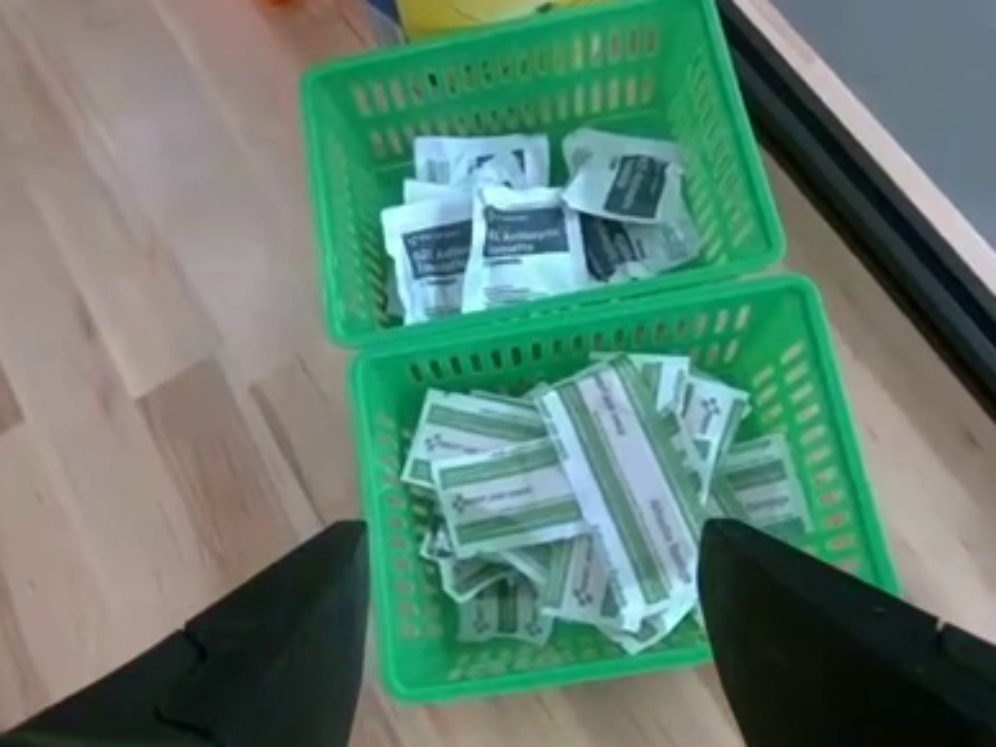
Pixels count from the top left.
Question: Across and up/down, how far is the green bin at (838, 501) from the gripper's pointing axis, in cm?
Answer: Right 10.3 cm, down 6.2 cm

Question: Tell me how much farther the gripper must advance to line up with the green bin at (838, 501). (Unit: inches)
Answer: 5.2 in

